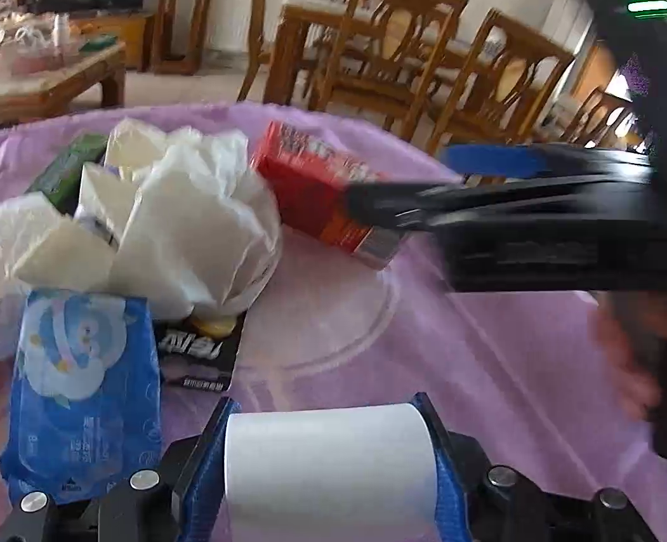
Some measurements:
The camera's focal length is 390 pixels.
Which object has the greater depth, the white paper roll at (x=327, y=478) or the point at (x=268, y=162)? Return JSON.
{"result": "point at (x=268, y=162)"}

Tell me how far it is between the point at (x=240, y=491) and the point at (x=268, y=162). Give it in inches. Return JSON.
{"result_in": 5.7}

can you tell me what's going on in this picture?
a gripper holds a white roll over a table with a purple cover, with a blue packet, crumpled white material and a red box on it, another dark gripper-like device on the right, and wooden chairs behind.

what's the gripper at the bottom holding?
a white roll

If I drew a straight line from the purple-covered desk at (x=461, y=367) to the white paper roll at (x=327, y=478), how long would it be, in inches? Return JSON.
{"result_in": 4.5}

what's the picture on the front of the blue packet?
it has a pale, cloud-like cartoon design on it.

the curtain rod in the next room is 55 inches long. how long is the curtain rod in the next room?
it's 55 inches long.

